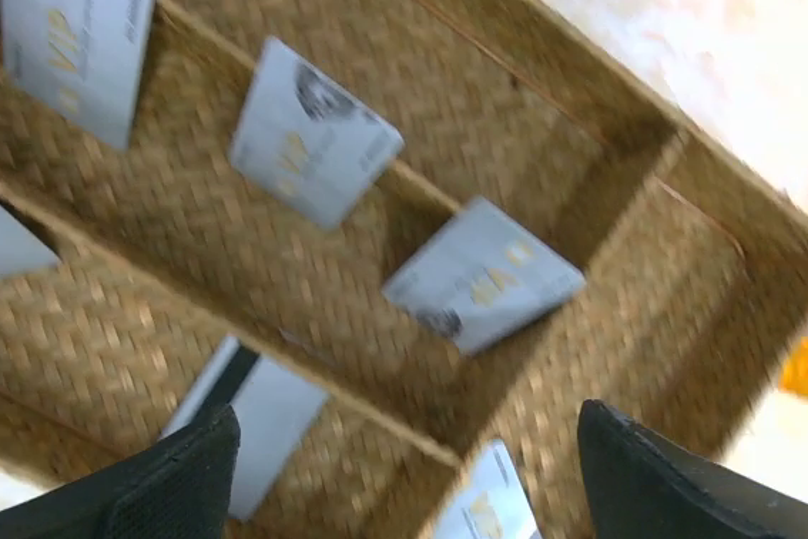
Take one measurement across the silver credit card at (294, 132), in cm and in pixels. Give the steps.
Actual span ≈ 5.6 cm
Edge pixels: (247, 97), (368, 187)
Span in the image = sqrt((368 - 247)^2 + (187 - 97)^2) = 151 px
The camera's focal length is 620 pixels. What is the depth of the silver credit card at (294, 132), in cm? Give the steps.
Distance from the camera = focal length * actual span / span in the image = 620 * 5.6 / 151 = 23.0 cm
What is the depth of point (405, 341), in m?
0.302
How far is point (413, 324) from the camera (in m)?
0.301
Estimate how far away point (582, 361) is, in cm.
32.2
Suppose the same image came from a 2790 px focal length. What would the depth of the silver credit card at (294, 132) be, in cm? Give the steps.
Distance from the camera = focal length * actual span / span in the image = 2790 * 5.6 / 151 = 103.5 cm
